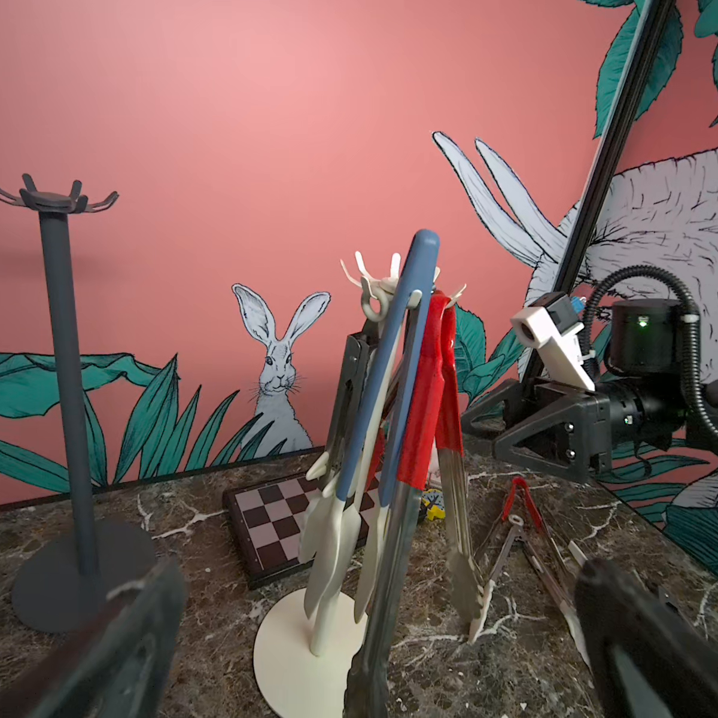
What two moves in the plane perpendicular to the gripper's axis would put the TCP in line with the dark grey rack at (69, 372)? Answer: Left 28.4cm / down 10.0cm.
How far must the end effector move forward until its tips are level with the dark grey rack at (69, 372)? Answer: 26.2cm.
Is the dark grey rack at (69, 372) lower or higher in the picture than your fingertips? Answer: Higher.
